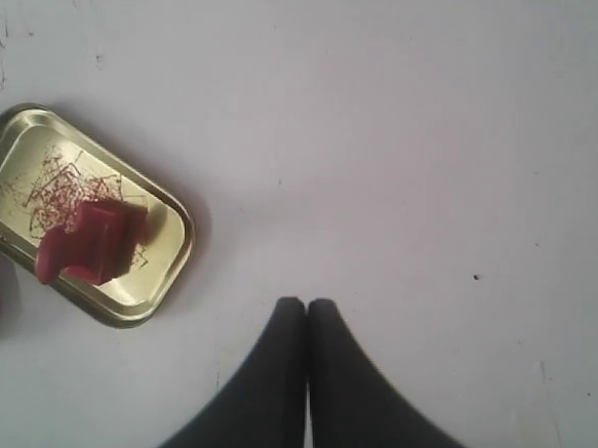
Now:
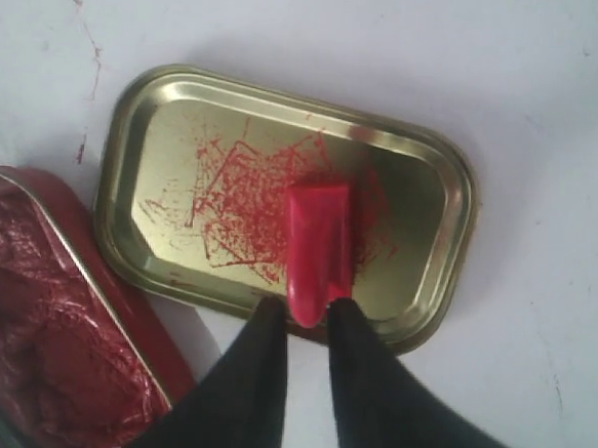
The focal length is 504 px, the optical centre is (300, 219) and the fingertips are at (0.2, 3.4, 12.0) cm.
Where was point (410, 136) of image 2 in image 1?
[170, 196]
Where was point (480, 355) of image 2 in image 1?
[177, 344]
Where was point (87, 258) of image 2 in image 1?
out of view
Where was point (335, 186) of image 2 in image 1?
[111, 211]
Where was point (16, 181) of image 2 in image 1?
out of view
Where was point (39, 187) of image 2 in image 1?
out of view
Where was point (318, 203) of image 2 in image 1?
[91, 217]
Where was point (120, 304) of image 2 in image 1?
out of view
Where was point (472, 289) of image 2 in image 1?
[184, 301]
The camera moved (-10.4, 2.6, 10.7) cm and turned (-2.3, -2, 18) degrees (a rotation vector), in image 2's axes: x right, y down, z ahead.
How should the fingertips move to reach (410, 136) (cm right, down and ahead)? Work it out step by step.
In image 1: (170, 196)
Lens distortion: small
With the camera's turn undone = (170, 196) rotated by (2.3, 2, -18) degrees = (184, 215)
Shift in x = 184 - 410 = -226 px
Pixels from centre = 184 - 300 = -116 px
Depth = (focal length * move right - pixels from centre * move ahead) / shift = (504 * (-10.4) - (-116) * 10.7) / (-226) = (-5241.6 - (-1241.2)) / (-226) = -4000.4 / (-226) = 17.7 cm
Right of the camera = (x - centre x) * depth / focal length = (410 - 300) * 17.7 / 504 = 3.9 cm
Down from the camera = (y - centre y) * depth / focal length = (136 - 219) * 17.7 / 504 = -2.9 cm
From the fingertips = (right, down, depth) - fingertips = (3.9, -2.9, 17.7) - (0.2, 3.4, 12.0) = (3.7, -6.3, 5.7) cm
Would the fingertips close on that exact spot? no
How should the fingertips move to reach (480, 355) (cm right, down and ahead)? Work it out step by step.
In image 1: (177, 344)
Lens distortion: small
With the camera's turn undone = (177, 344) rotated by (2.3, 2, -18) degrees = (237, 351)
Shift in x = 237 - 480 = -243 px
Pixels from centre = 237 - 300 = -63 px
Depth = (focal length * move right - pixels from centre * move ahead) / shift = (504 * (-10.4) - (-63) * 10.7) / (-243) = (-5241.6 - (-674.1)) / (-243) = -4567.5 / (-243) = 18.8 cm
Right of the camera = (x - centre x) * depth / focal length = (480 - 300) * 18.8 / 504 = 6.7 cm
Down from the camera = (y - centre y) * depth / focal length = (355 - 219) * 18.8 / 504 = 5.1 cm
From the fingertips = (right, down, depth) - fingertips = (6.7, 5.1, 18.8) - (0.2, 3.4, 12.0) = (6.5, 1.7, 6.8) cm
Would the fingertips close on that exact spot? no
